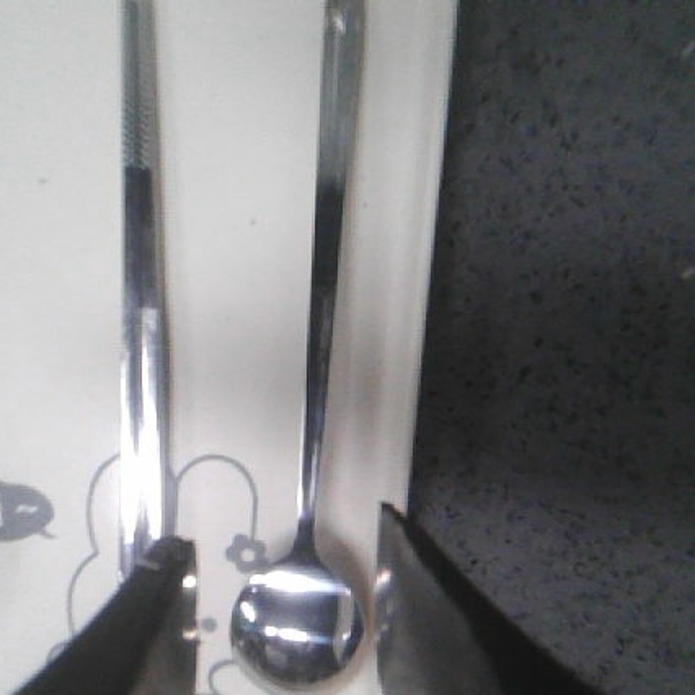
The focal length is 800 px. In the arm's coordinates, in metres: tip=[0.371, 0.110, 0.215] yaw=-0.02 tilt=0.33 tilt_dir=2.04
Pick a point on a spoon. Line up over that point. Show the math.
Spoon: pixel (297, 620)
Where the gripper would land: (351, 466)
Offset right in the picture ≈ -0.014 m
Offset up in the picture ≈ -0.040 m
Picture right, in the arm's axes = (cos(yaw), sin(yaw)) = (cos(-0.02), sin(-0.02)) = (1.000, -0.020)
Picture up, in the arm's axes = (-sin(yaw), cos(yaw)) = (0.020, 1.000)
Move = offset right × picture right + offset up × picture up = -0.014 × (1.000, -0.020) + (-0.040) × (0.020, 1.000) = (-0.015, -0.040) m
Target = tip + move = (0.371, 0.110) + (-0.015, -0.040) = (0.356, 0.070) m
Distance to move = √((-0.015)² + (-0.040)²) = 0.043 m
Lined up to begin with (within 0.02 m)? 0.043 ≥ 0.02, so no
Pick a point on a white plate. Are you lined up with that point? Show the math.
White plate: pixel (17, 278)
Where the gripper would land: (351, 466)
Offset right in the picture ≈ -0.088 m
Offset up in the picture ≈ 0.052 m
Picture right, in the arm's axes = (cos(yaw), sin(yaw)) = (cos(-0.02), sin(-0.02)) = (1.000, -0.020)
Picture up, in the arm's axes = (-sin(yaw), cos(yaw)) = (0.020, 1.000)
Move = offset right × picture right + offset up × picture up = -0.088 × (1.000, -0.020) + 0.052 × (0.020, 1.000) = (-0.087, 0.054) m
Target = tip + move = (0.371, 0.110) + (-0.087, 0.054) = (0.284, 0.164) m
Distance to move = √((-0.087)² + 0.054²) = 0.102 m
Lined up (within 0.02 m)? 0.102 ≥ 0.02, so no
